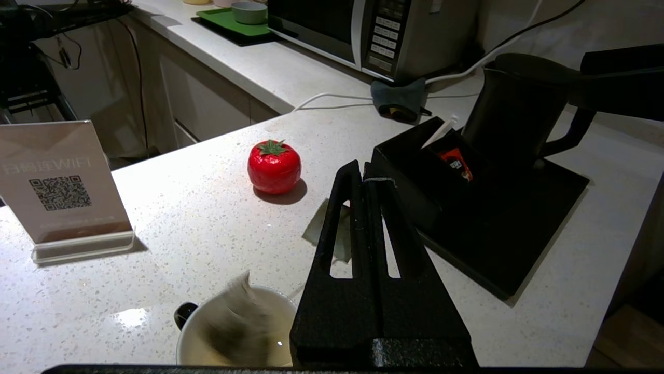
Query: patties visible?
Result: No.
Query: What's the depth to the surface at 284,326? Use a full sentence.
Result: From the viewpoint of this photo, the surface at 284,326 is 273 mm away.
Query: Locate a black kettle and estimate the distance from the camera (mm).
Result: 513,114, 511 mm
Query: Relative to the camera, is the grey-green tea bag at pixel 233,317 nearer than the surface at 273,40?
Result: Yes.
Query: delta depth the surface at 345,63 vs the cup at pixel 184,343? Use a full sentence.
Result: From the viewpoint, the surface at 345,63 is farther than the cup at pixel 184,343 by approximately 617 mm.
